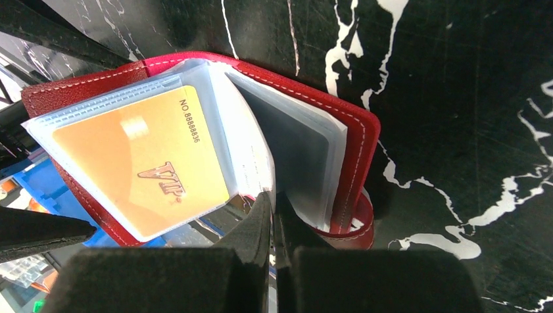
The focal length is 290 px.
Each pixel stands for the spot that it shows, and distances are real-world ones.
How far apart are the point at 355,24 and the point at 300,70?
0.025 metres

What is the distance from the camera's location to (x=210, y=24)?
0.107 meters

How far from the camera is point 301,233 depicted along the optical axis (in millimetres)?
88

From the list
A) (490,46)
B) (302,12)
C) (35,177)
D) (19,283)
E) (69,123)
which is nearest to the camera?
(490,46)

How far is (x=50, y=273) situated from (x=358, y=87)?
2912 millimetres

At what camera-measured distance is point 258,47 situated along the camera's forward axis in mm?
101

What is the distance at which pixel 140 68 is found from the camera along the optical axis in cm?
11.7

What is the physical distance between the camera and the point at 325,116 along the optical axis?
93 millimetres

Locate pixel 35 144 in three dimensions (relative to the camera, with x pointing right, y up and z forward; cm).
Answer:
(-32.3, 1.6, 37.8)

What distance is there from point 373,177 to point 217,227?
23.2 centimetres

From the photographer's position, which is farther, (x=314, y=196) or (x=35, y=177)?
(x=35, y=177)

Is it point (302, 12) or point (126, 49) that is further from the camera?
point (126, 49)

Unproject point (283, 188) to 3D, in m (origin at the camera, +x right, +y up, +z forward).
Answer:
(0.004, -0.016, 0.141)

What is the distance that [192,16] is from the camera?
11.1 centimetres

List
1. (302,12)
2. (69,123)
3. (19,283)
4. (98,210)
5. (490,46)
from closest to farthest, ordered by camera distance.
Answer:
(490,46) → (302,12) → (69,123) → (98,210) → (19,283)

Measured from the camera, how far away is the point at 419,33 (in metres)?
0.067

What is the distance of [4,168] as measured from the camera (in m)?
0.343

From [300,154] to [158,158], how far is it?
0.222ft

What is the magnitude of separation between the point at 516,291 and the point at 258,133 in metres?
0.114

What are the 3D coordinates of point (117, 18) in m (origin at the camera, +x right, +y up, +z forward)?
(-0.081, 0.070, 0.145)

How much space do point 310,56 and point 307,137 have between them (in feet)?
0.093

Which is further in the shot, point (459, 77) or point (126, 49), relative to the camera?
point (126, 49)

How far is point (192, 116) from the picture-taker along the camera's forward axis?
0.126 metres
